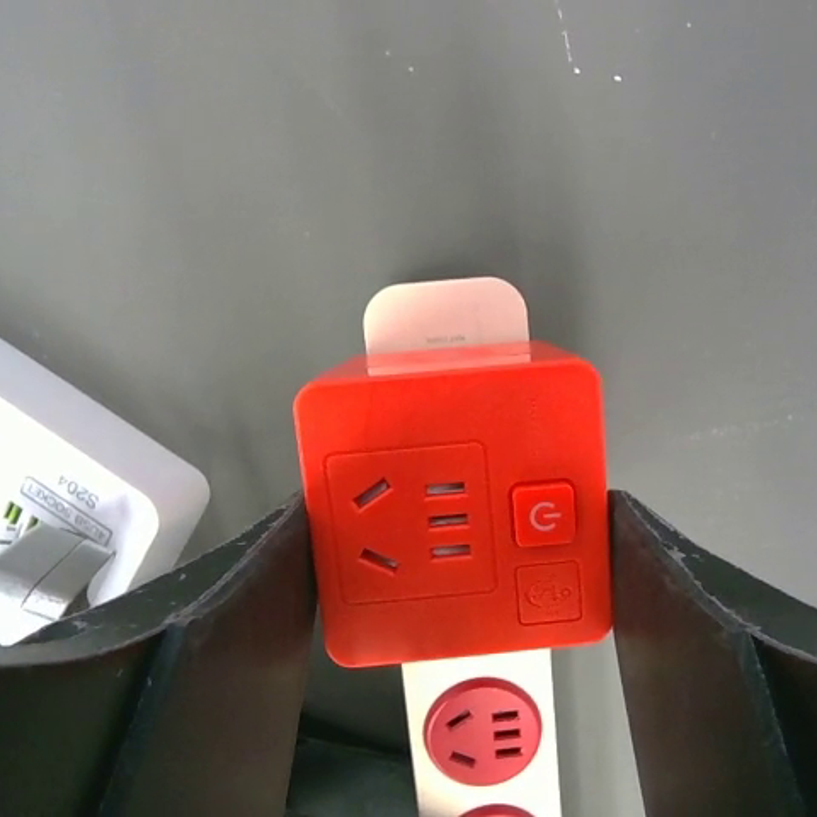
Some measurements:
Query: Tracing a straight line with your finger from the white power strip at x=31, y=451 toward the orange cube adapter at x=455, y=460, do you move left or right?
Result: Right.
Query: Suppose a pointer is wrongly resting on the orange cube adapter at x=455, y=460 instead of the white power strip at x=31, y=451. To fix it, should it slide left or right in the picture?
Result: Left.
